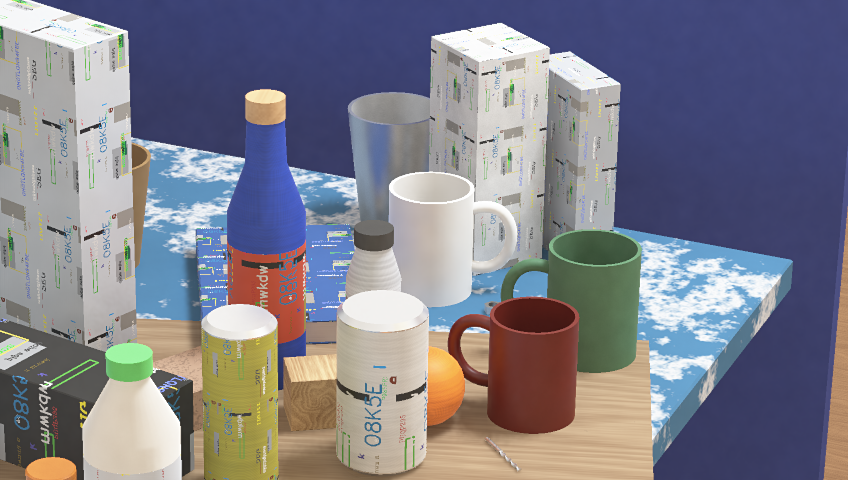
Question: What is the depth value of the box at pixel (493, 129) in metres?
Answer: approximately 2.19 m

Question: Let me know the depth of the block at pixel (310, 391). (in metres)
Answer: approximately 1.96 m

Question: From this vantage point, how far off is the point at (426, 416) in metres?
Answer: approximately 1.91 m

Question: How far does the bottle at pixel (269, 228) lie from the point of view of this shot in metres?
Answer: approximately 1.97 m

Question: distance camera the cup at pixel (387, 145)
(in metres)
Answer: approximately 2.26 m

